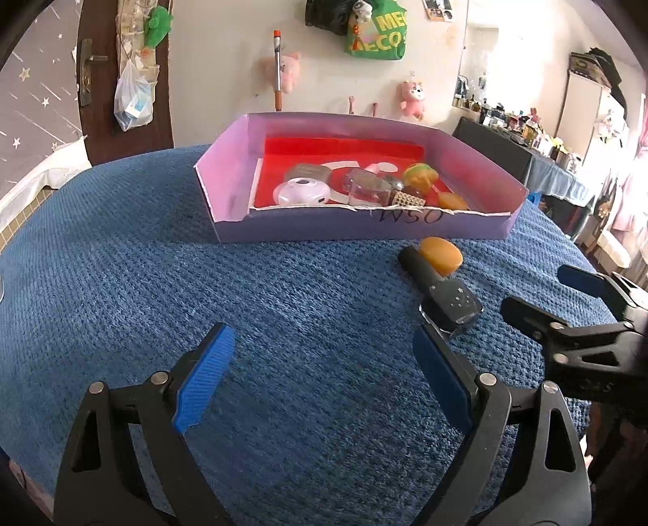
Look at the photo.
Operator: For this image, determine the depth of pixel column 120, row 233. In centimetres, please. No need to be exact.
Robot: The photo places pixel column 120, row 233 at a depth of 19 centimetres.
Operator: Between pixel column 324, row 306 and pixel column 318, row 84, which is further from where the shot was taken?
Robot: Of pixel column 318, row 84 and pixel column 324, row 306, the camera is farther from pixel column 318, row 84.
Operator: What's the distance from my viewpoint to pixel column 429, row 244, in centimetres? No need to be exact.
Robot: Relative to the camera, pixel column 429, row 244 sits at a depth of 18 centimetres.
